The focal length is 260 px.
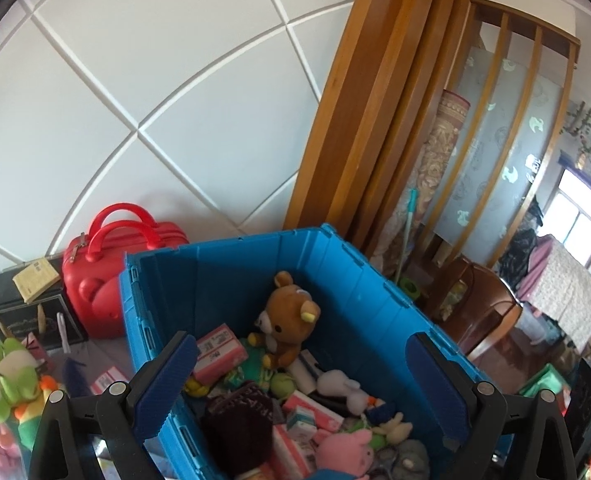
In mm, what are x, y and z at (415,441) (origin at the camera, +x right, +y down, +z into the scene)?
(222, 368, 324)

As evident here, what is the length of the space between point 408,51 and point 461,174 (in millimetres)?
888

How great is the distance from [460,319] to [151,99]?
1356 mm

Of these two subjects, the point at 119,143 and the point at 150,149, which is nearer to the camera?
the point at 119,143

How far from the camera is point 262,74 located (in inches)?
20.74

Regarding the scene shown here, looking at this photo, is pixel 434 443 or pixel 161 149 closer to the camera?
pixel 434 443

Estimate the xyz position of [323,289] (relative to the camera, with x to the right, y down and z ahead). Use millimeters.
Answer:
(61, 107, 551)

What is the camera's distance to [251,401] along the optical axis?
0.337 metres

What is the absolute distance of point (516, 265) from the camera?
2.435 meters

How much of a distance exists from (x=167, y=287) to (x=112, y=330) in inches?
9.36

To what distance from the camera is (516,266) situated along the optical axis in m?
2.441

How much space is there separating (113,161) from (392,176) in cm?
89.7

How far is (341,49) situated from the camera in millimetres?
513

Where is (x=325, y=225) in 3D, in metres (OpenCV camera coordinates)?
(0.064, -0.031, 0.554)

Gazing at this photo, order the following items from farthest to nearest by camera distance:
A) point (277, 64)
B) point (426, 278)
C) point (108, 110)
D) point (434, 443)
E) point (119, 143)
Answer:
point (426, 278), point (277, 64), point (119, 143), point (108, 110), point (434, 443)

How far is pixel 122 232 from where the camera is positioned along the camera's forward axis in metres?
0.451

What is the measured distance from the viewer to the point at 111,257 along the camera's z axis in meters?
0.398

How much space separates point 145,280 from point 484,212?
1463 millimetres

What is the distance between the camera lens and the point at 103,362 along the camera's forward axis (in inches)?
16.05

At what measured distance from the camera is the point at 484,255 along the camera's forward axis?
1.126m

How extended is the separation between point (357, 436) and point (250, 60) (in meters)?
0.773

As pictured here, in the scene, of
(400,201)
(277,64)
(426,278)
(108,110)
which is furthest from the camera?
(426,278)

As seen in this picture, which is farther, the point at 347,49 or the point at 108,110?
the point at 347,49
